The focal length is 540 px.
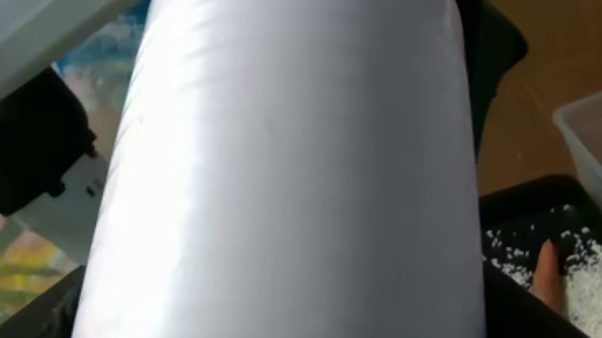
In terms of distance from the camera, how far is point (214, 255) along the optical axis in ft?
0.223

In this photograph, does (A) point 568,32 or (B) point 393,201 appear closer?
(B) point 393,201

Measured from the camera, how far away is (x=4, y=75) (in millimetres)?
315

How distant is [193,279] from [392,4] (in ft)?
0.180

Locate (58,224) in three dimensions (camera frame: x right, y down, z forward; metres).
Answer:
(-0.171, 0.039, 0.376)

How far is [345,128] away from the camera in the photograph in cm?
7.6

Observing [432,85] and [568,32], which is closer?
[432,85]

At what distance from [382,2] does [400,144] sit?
0.026 m

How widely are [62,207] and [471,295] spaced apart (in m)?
0.349

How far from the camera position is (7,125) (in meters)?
0.345

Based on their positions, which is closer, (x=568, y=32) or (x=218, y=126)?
(x=218, y=126)

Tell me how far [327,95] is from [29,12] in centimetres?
27.4

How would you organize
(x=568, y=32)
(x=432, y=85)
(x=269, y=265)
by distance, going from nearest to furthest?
(x=269, y=265), (x=432, y=85), (x=568, y=32)

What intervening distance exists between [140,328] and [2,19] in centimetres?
29.2

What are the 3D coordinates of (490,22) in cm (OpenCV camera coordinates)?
(6.0, -4.7, 17.0)

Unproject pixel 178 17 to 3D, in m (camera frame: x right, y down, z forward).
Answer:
(-0.021, -0.026, 0.091)

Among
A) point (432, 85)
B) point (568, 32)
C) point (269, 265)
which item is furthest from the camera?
point (568, 32)

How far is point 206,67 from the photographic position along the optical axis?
3.19 inches

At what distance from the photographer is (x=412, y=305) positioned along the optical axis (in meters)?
0.070

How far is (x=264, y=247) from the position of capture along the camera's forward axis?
68 mm

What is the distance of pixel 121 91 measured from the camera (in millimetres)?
984

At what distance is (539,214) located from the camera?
66.2 centimetres
